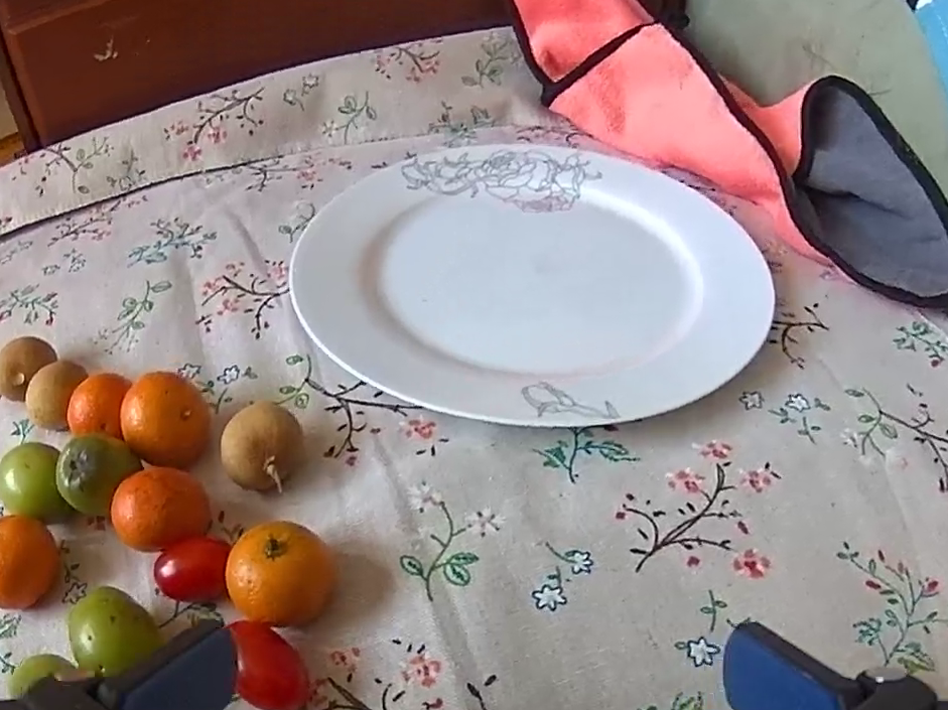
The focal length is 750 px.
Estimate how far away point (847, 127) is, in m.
0.340
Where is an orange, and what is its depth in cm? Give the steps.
Pixel: (279, 567)
Endpoints: (281, 522), (281, 625)
Apparent span = 625 - 522 = 103 px
Actual span: about 3.0 cm
Distance = focal length * actual span / apparent span = 750 * 3.0 / 103 = 21.8 cm
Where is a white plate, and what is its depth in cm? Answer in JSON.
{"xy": [503, 285], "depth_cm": 31.5}
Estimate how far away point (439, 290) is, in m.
0.311
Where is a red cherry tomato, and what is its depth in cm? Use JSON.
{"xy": [274, 681], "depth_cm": 19.3}
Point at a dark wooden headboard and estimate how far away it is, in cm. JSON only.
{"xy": [123, 3], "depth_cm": 34.8}
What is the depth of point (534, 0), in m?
0.396
